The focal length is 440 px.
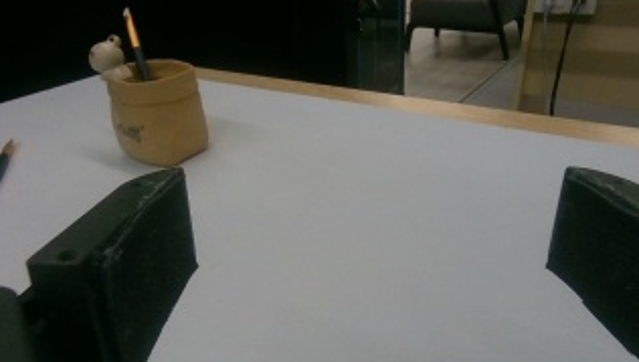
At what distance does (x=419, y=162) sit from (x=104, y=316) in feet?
1.063

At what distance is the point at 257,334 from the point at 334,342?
0.040 meters

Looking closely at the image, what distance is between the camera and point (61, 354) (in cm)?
7.1

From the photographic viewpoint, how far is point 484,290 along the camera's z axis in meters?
0.231

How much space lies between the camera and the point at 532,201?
0.303 meters

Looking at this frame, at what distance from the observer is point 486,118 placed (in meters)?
0.494

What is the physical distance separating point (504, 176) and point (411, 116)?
0.150m

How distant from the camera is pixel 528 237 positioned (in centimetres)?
26.7

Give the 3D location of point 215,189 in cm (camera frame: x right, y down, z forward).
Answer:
(-8.3, 0.7, 35.8)

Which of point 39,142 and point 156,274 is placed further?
point 39,142

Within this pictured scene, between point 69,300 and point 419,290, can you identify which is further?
point 419,290

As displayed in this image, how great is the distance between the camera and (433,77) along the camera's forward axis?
289.0cm

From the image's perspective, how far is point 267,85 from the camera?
2.117ft

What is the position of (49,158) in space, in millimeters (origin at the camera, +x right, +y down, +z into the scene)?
(-258, -21, 434)

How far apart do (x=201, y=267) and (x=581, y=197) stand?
0.233 meters

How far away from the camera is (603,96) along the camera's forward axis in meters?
1.373

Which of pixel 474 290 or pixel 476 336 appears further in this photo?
pixel 474 290
